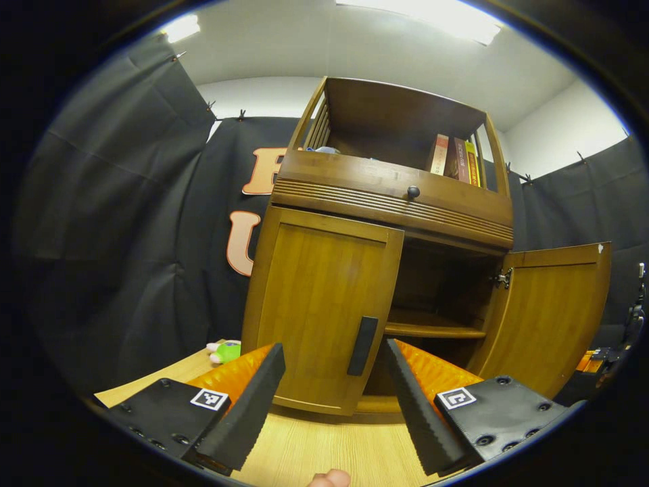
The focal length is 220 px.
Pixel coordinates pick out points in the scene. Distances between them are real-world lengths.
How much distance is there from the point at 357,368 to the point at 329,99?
947 millimetres

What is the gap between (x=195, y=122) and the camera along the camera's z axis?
82.0cm

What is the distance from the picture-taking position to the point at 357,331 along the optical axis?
1.271 ft

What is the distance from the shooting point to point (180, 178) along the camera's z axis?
0.835m

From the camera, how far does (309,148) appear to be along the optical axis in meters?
0.582

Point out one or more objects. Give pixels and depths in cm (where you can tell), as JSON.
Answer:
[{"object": "table", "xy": [322, 446]}, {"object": "shelf", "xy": [435, 331], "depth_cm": 37.6}, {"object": "cabinet", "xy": [390, 197], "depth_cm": 40.8}]

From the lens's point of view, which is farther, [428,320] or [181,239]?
[181,239]

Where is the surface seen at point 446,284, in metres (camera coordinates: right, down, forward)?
(0.427, 0.163, 0.661)

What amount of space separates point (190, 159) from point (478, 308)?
1.345m

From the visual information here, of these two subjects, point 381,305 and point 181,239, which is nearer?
point 381,305

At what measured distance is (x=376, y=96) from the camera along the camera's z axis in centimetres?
58.5

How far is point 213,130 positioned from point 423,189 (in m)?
1.242

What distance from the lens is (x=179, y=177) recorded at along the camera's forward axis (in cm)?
82.9

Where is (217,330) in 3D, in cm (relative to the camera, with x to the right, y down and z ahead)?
(-56.3, 50.7, 94.3)

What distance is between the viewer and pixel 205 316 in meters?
0.940

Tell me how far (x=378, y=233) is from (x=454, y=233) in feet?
0.531

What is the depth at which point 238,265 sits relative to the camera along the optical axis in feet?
2.975

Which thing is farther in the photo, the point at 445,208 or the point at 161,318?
the point at 161,318
